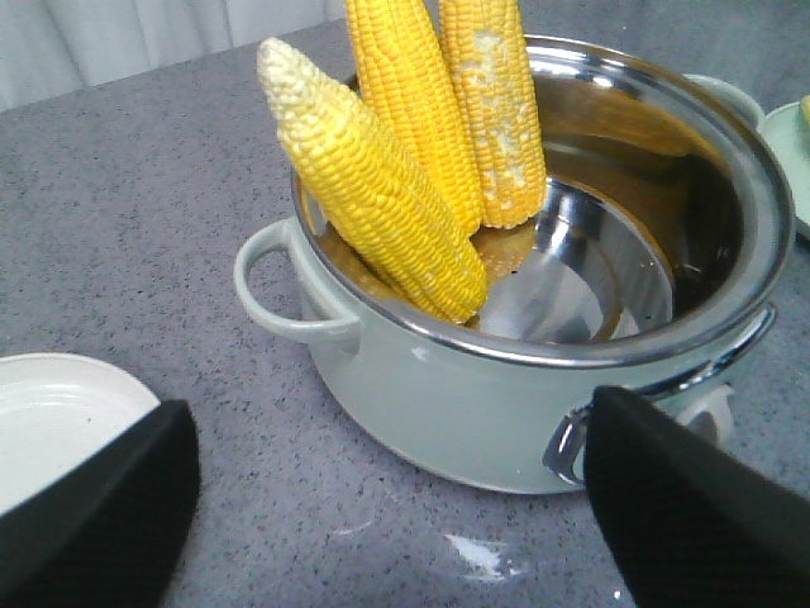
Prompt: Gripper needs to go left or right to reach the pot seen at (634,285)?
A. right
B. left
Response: A

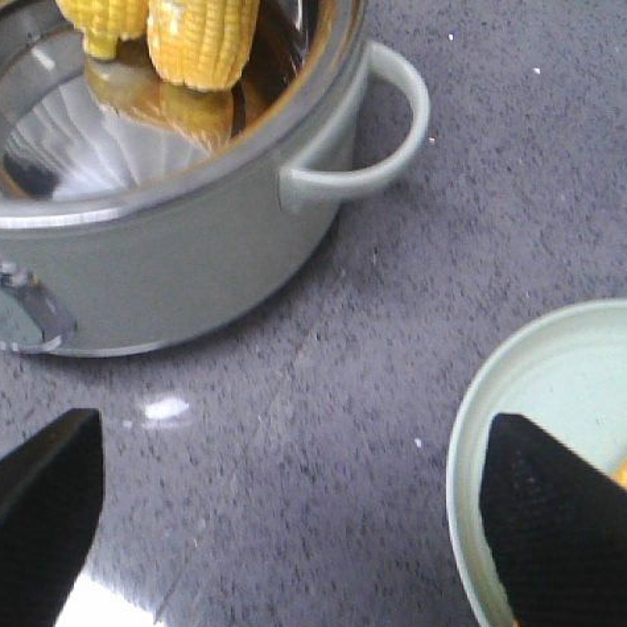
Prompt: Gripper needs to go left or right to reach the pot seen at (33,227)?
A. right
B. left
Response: B

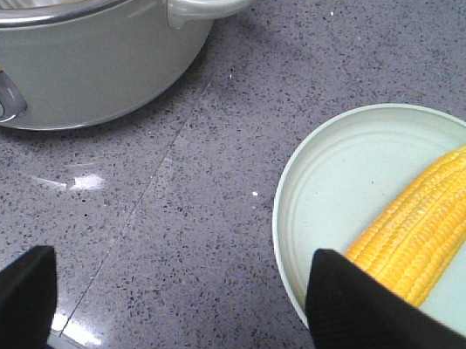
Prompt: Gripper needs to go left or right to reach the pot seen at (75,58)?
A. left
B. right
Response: A

